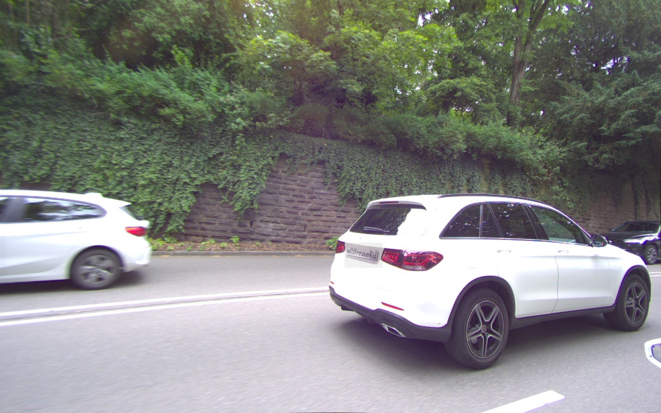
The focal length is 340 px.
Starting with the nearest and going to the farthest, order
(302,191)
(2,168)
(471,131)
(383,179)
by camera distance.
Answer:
1. (2,168)
2. (302,191)
3. (383,179)
4. (471,131)

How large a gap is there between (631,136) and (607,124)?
1.01 m

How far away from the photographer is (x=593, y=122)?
1729 centimetres

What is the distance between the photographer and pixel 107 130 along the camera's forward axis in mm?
9144

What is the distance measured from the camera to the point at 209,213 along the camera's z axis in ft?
34.2

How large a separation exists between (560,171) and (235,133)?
1541 cm

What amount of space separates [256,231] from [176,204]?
8.26 ft

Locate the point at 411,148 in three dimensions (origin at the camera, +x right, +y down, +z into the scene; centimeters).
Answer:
(318, -237, 1371)

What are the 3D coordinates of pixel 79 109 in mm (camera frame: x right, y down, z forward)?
(-6652, -2510, 8880)

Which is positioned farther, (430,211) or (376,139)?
(376,139)

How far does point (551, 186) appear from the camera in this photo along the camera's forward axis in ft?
51.3

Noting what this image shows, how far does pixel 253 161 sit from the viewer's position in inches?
425

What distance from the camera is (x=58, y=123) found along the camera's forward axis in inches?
342

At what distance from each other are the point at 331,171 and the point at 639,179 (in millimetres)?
18928

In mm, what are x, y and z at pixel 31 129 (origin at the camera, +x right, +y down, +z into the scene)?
(-7438, -1889, 8360)

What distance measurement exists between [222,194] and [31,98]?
198 inches

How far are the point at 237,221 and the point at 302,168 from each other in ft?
9.11

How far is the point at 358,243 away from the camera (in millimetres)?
2747

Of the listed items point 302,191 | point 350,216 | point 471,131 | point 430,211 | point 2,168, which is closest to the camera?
point 350,216

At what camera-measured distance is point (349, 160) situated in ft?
39.8

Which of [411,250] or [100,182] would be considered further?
[100,182]

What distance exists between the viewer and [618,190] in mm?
18082

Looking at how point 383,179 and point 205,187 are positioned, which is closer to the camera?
point 205,187
